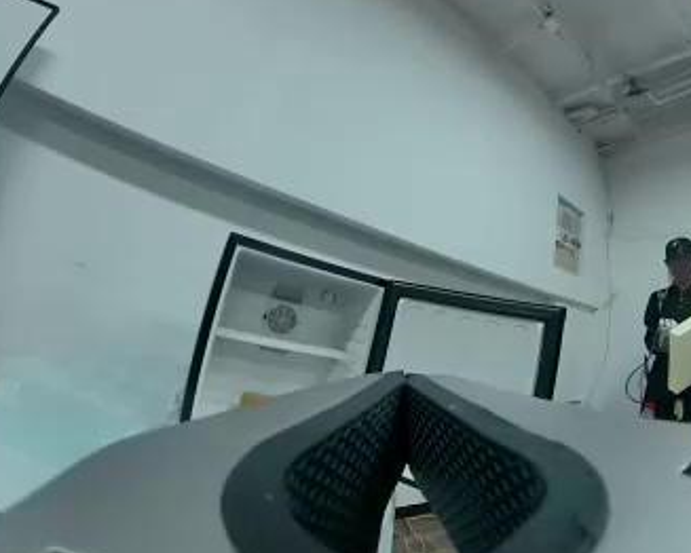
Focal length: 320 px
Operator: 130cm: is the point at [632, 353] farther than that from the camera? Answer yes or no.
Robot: Yes
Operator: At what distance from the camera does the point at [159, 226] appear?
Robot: ~116cm
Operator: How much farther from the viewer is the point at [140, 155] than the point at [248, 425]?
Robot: ~103cm
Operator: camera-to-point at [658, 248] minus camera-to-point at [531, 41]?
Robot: ~31cm
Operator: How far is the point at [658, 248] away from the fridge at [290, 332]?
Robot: ~284cm
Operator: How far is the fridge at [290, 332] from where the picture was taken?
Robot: ~95cm
